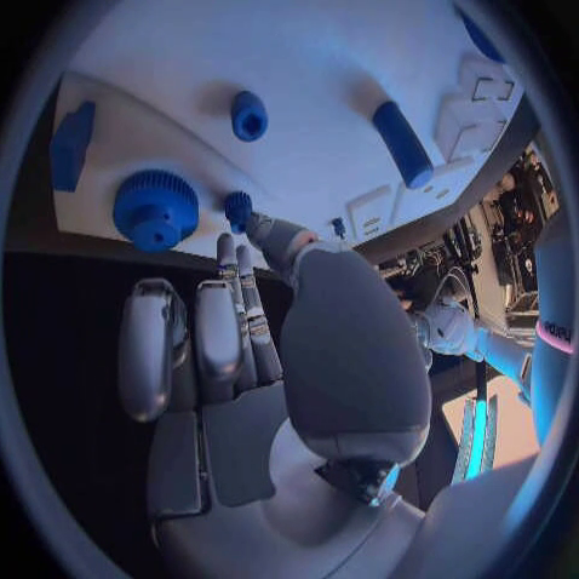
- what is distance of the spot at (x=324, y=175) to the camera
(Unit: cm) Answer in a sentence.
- The camera is 10.9 centimetres from the spot at (x=324, y=175).
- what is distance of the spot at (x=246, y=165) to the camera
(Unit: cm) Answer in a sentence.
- The camera is 8.0 centimetres from the spot at (x=246, y=165).
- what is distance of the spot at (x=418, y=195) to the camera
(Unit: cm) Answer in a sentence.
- The camera is 16.1 centimetres from the spot at (x=418, y=195).
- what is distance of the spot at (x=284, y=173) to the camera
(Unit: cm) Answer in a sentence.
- The camera is 9.7 centimetres from the spot at (x=284, y=173).
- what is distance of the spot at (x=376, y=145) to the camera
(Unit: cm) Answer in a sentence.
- The camera is 8.5 centimetres from the spot at (x=376, y=145).
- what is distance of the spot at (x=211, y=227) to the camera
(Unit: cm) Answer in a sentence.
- The camera is 13.2 centimetres from the spot at (x=211, y=227).
